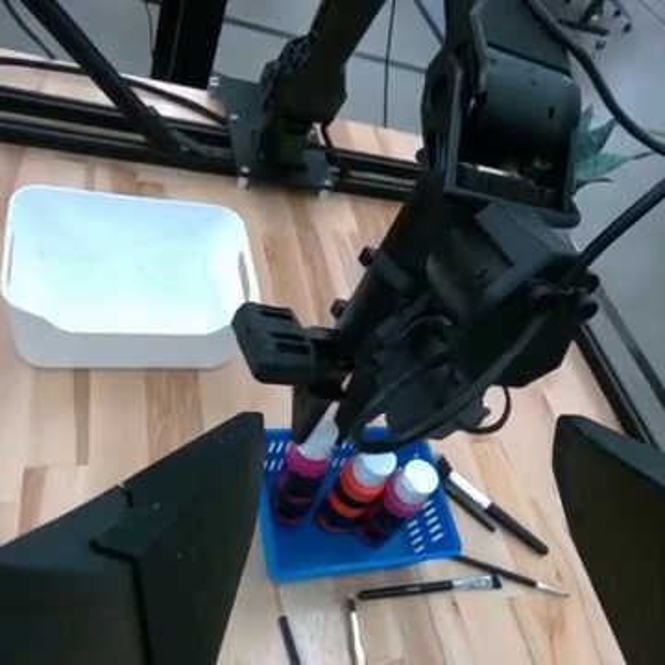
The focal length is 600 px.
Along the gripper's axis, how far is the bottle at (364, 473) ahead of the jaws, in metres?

0.272 metres.

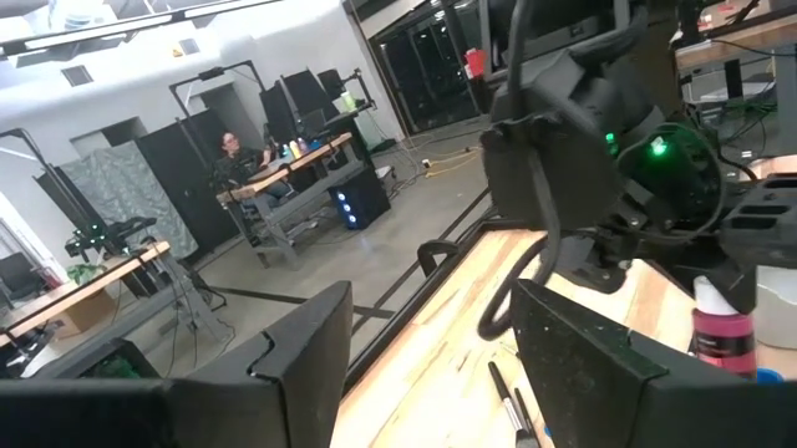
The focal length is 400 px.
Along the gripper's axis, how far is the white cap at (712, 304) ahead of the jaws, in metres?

0.135 metres.

